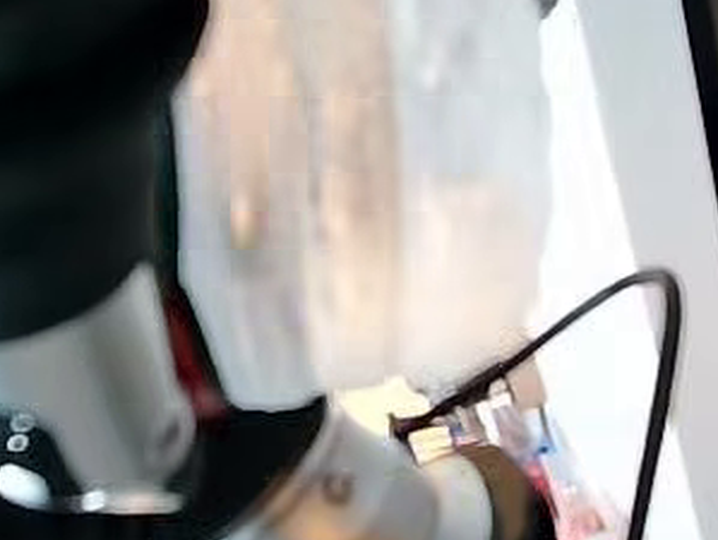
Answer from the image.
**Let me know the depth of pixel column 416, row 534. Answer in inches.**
6.6 inches

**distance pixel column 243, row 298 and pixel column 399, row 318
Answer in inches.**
0.9 inches

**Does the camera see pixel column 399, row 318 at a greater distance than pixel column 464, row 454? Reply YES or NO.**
NO

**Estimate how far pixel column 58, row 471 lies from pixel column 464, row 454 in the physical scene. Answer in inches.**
4.6 inches

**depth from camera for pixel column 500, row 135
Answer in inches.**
4.0 inches

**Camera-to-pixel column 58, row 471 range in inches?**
3.8 inches

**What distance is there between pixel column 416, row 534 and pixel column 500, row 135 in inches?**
4.0 inches

